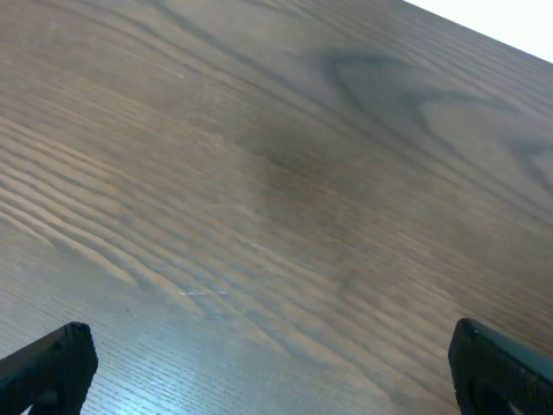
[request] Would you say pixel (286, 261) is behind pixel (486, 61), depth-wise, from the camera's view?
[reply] No.
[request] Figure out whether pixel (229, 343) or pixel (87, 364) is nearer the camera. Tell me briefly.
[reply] Pretty sure it's pixel (87, 364).
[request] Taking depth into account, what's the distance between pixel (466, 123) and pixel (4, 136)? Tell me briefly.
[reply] About 415mm apart.
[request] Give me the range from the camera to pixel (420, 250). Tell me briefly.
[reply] Maybe 325mm.
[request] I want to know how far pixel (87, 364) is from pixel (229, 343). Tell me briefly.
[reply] approx 216mm
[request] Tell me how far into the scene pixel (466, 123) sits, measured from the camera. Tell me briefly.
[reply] Looks like 352mm.
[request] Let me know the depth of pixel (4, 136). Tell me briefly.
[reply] It's 313mm away.
